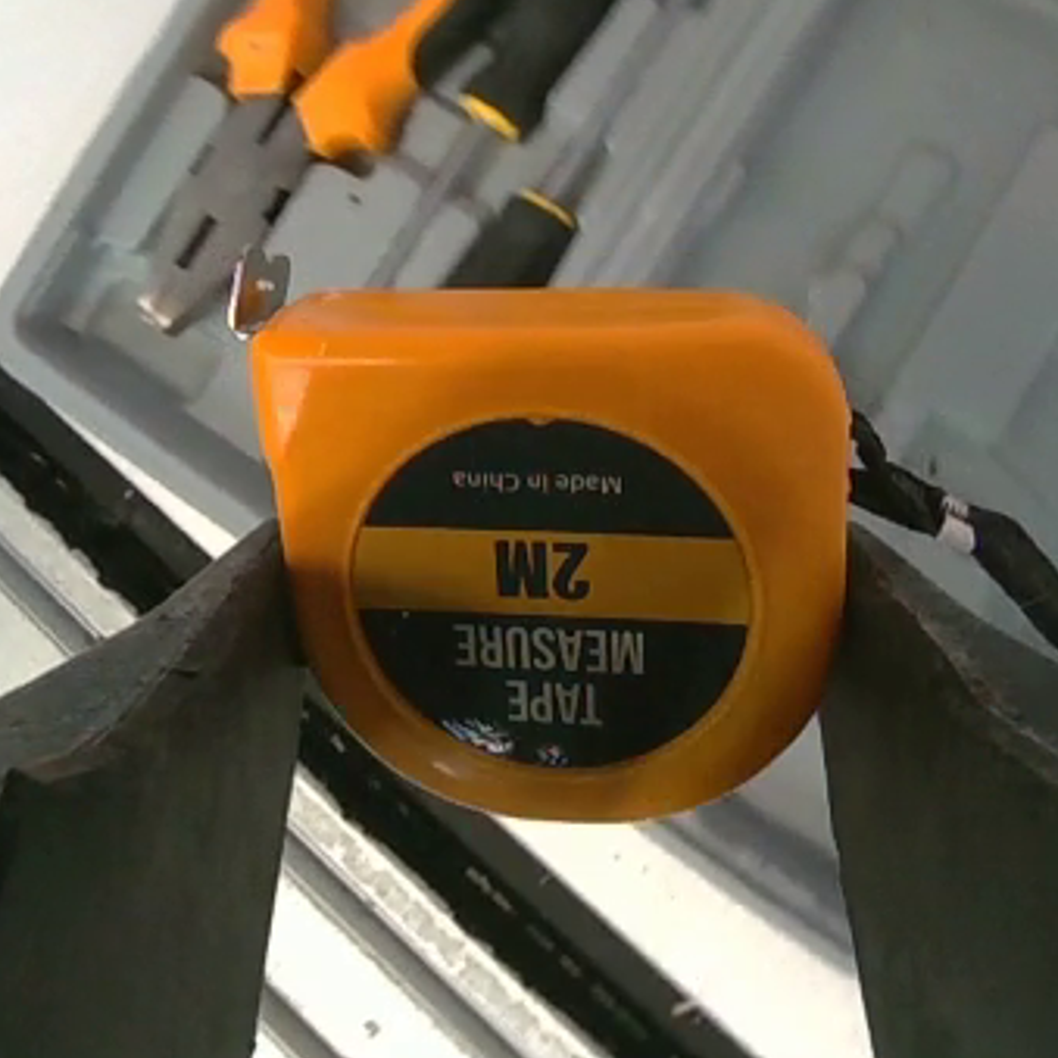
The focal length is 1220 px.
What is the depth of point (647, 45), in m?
0.263
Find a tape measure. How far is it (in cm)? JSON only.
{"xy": [566, 500], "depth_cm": 11.8}
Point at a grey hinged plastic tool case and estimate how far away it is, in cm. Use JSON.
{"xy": [878, 132], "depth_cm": 26.2}
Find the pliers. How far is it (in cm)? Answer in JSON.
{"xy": [310, 101], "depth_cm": 27.3}
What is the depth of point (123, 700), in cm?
9.0
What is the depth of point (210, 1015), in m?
0.102
